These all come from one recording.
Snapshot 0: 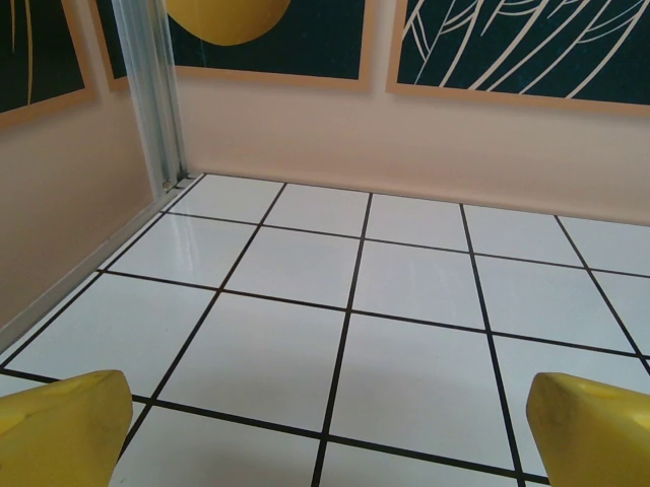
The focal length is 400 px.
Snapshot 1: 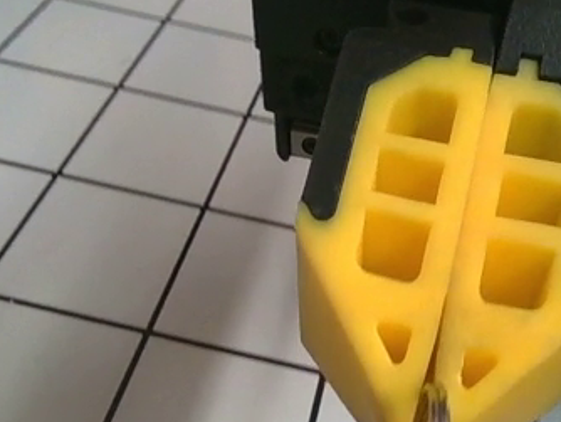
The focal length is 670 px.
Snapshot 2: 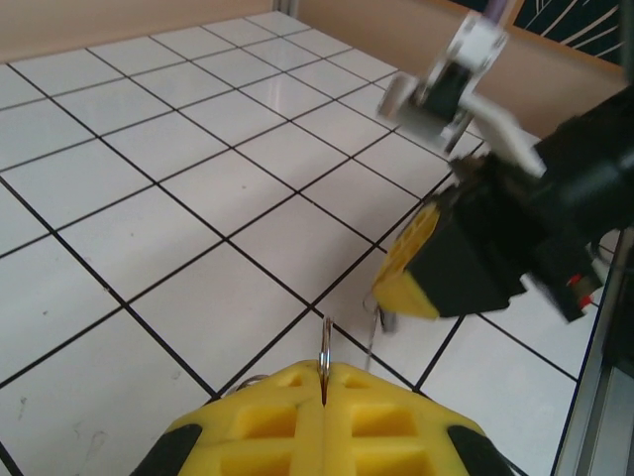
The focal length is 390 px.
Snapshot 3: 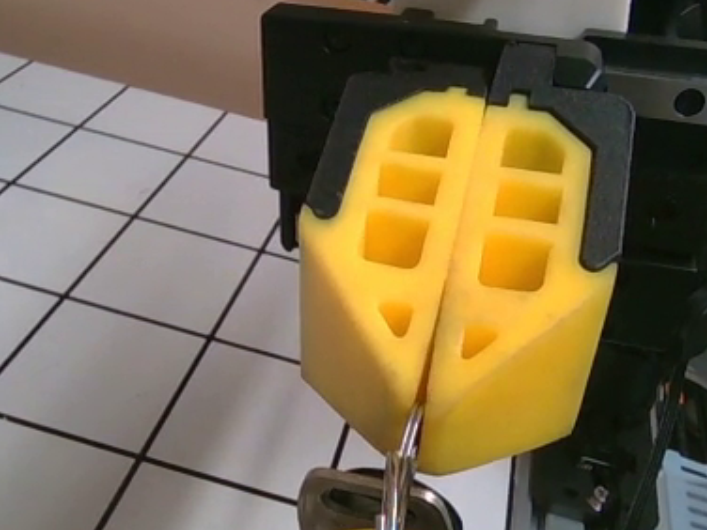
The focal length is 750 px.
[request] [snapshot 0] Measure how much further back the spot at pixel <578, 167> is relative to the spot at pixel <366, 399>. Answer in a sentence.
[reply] The distance from the camera to the spot at pixel <578, 167> minus the distance to the spot at pixel <366, 399> comes out to 8.2 inches.
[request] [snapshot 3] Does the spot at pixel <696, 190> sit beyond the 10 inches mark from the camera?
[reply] No
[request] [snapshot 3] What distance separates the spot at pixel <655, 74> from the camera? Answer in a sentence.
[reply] From the look of it, the spot at pixel <655, 74> is 6.1 inches from the camera.
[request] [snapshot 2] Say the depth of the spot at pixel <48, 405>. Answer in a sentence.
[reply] Measured from the camera, the spot at pixel <48, 405> is 9.3 inches away.
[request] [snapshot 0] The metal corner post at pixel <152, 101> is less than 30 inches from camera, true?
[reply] Yes
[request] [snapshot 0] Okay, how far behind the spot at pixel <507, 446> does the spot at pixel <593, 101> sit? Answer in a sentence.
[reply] The camera's distance to the spot at pixel <593, 101> is greater than its distance to the spot at pixel <507, 446> by 7.7 inches.
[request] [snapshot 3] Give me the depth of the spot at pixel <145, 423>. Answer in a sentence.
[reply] The spot at pixel <145, 423> is at a depth of 16.2 inches.
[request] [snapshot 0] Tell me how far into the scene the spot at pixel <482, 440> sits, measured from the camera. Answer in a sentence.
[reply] The spot at pixel <482, 440> appears at a camera distance of 8.4 inches.
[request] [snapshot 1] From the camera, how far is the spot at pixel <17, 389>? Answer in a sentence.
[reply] The camera sees the spot at pixel <17, 389> at a depth of 13.6 inches.
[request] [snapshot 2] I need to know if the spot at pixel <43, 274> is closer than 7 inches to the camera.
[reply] No
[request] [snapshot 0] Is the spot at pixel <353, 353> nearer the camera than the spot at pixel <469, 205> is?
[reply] Yes
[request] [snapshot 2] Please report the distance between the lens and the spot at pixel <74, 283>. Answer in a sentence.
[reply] The camera sees the spot at pixel <74, 283> at a depth of 11.6 inches.
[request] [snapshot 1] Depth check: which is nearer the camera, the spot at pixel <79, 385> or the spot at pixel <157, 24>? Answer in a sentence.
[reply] For the spot at pixel <79, 385> versus the spot at pixel <157, 24>, closer to the camera is the spot at pixel <79, 385>.
